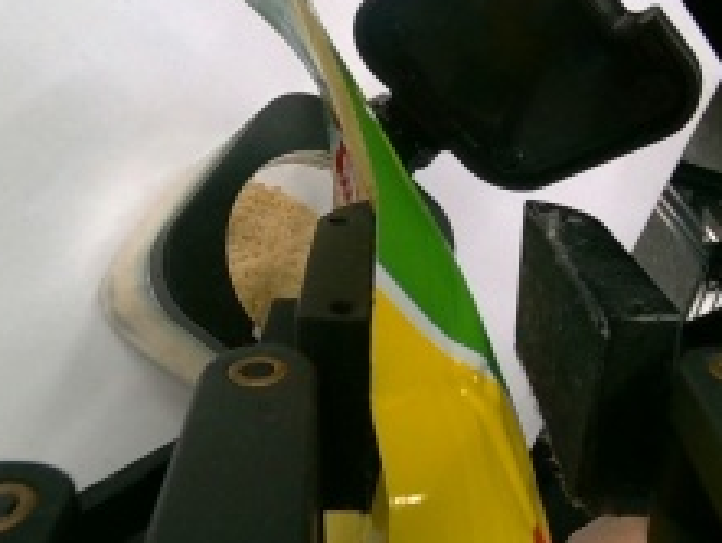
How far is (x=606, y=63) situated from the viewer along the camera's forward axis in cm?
16.4

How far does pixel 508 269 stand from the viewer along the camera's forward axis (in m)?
0.334

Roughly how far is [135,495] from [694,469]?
57 millimetres

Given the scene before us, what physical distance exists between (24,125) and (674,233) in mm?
1349

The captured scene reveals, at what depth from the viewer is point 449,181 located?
32.2 centimetres

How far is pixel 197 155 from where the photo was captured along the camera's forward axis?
26.4 centimetres

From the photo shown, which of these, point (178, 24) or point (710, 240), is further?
point (710, 240)

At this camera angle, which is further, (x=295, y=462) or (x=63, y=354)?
(x=63, y=354)

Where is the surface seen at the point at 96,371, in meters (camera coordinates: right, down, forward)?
(-0.087, 0.033, 0.238)

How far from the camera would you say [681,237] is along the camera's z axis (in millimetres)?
1380

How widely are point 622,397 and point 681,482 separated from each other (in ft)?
0.035

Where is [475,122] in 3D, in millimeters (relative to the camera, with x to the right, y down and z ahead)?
(32, -42, 196)

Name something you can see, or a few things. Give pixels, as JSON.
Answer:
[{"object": "container", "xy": [230, 243]}, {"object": "yellow bag", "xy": [449, 515]}]

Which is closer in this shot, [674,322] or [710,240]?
[674,322]

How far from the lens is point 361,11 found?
0.186 meters

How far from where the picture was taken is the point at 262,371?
76 mm

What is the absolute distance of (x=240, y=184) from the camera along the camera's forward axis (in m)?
0.183

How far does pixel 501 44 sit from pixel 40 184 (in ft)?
0.513
